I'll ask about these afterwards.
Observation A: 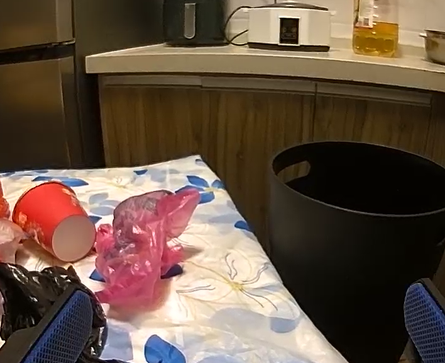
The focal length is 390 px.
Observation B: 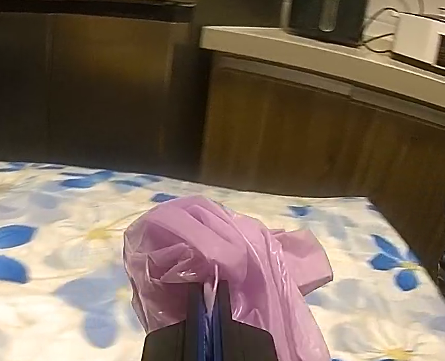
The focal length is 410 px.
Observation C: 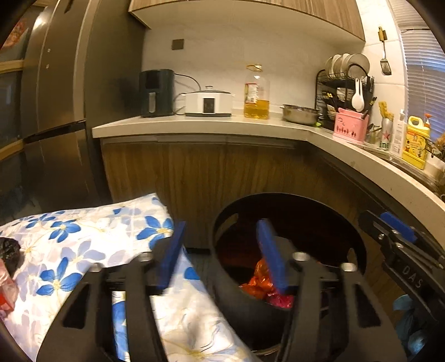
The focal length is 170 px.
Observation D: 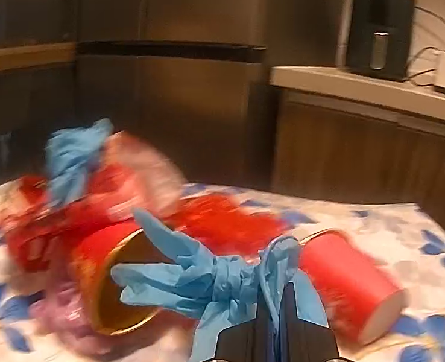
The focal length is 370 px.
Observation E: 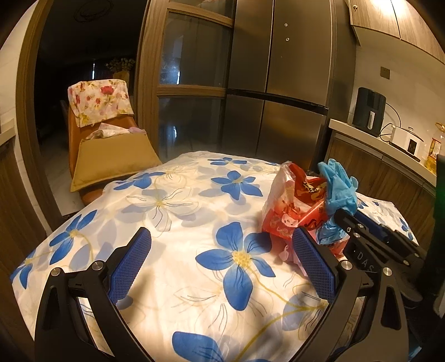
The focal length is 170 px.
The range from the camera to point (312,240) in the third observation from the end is 0.284 m.
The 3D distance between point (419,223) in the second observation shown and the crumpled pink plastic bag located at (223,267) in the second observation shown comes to 0.819 m.
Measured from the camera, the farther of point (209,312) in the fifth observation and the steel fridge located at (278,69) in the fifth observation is the steel fridge located at (278,69) in the fifth observation.
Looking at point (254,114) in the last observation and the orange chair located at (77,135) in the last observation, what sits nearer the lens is the orange chair located at (77,135) in the last observation.
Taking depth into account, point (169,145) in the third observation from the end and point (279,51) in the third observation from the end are 1.049 m apart.
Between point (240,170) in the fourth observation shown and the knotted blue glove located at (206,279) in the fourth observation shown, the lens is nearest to the knotted blue glove located at (206,279) in the fourth observation shown.
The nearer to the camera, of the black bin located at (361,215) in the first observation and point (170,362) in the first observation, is point (170,362) in the first observation.
